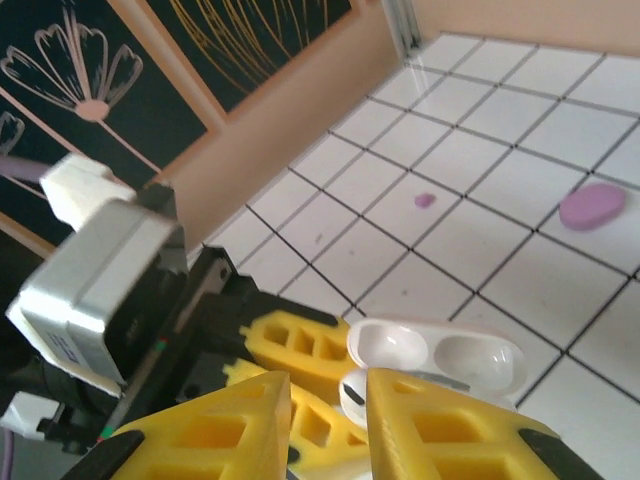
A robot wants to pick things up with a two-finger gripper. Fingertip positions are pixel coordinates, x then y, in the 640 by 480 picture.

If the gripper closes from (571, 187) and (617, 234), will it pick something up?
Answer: Yes

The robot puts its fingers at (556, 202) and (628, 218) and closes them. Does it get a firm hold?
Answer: Yes

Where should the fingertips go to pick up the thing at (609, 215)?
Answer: [[571, 184], [614, 239]]

